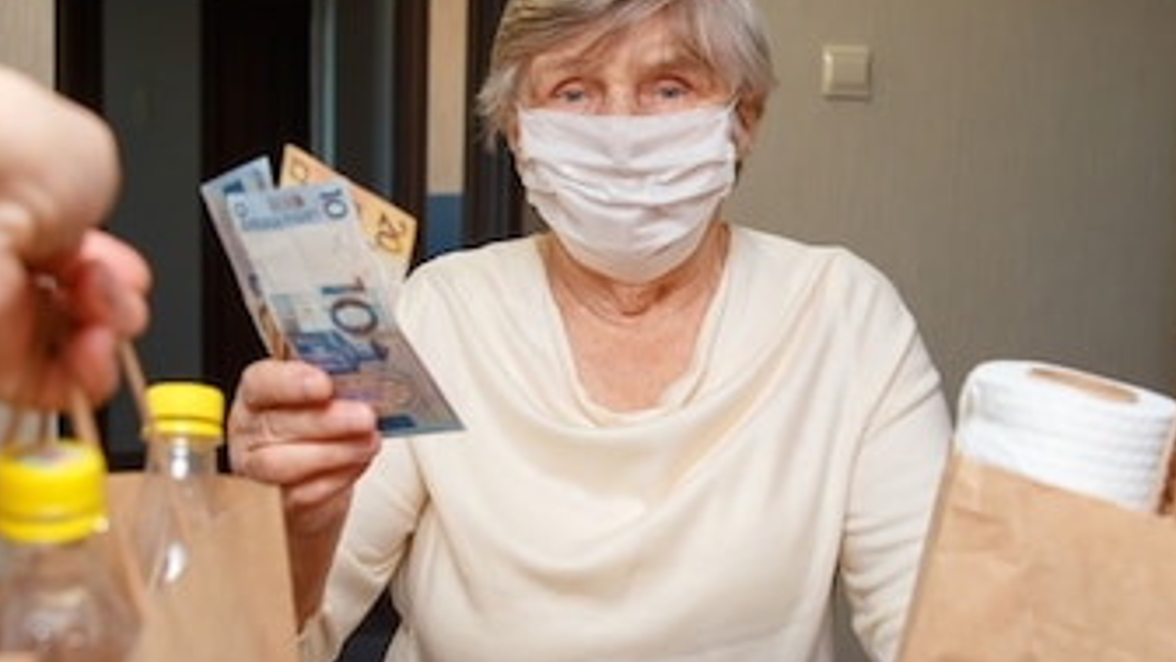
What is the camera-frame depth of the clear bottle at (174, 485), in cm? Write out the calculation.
Edges: (184, 381), (171, 585)
Physical span across the view ~ 9.4 cm
Span in the image = sqrt((184 - 171)**2 + (585 - 381)**2) = 204 px
Focal length ~ 1540 px
Depth = focal length * physical span / span in the image = 1540 * 9.4 / 204 = 71.0 cm
